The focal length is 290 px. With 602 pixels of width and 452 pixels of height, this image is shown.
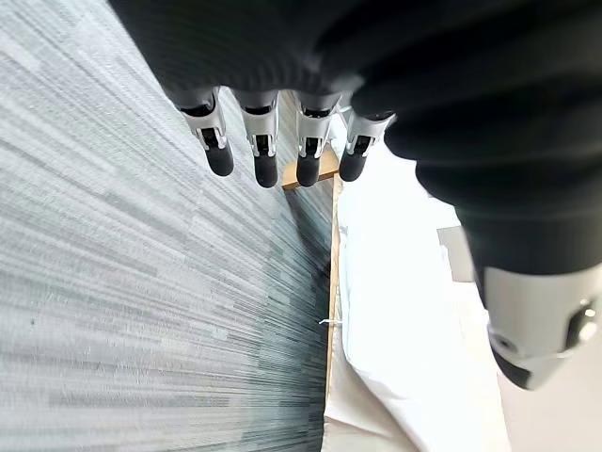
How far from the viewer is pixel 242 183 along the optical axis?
960 millimetres

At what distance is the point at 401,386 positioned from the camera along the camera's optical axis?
697 mm

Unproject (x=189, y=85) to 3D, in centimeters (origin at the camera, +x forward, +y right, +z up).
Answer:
(7.8, -3.1, 4.2)

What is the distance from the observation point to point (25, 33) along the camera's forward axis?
472 millimetres

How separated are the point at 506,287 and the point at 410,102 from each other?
57 millimetres

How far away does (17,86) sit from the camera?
1.497 feet

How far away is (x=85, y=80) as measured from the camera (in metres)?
0.554

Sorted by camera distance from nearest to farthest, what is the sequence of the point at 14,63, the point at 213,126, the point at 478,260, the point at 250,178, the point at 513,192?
the point at 513,192 < the point at 478,260 < the point at 213,126 < the point at 14,63 < the point at 250,178

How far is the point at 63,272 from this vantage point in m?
0.485

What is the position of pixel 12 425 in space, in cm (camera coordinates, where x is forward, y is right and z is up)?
(40.3, -41.2, -25.4)

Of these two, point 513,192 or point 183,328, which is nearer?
point 513,192

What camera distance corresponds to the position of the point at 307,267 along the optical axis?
129.7cm

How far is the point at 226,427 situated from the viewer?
0.760 metres

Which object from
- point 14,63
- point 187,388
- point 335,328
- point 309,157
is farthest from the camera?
point 335,328

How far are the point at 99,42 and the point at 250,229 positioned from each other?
0.567 metres

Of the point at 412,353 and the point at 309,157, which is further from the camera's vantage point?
the point at 412,353

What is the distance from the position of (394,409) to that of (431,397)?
0.094m

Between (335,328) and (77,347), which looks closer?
(77,347)

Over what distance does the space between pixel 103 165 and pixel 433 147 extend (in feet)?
2.186

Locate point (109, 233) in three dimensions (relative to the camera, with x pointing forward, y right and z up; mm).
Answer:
(561, -375, 20)

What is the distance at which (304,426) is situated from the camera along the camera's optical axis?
1.100 metres

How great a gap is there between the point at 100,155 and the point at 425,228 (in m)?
0.823

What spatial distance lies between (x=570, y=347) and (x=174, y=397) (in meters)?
0.732
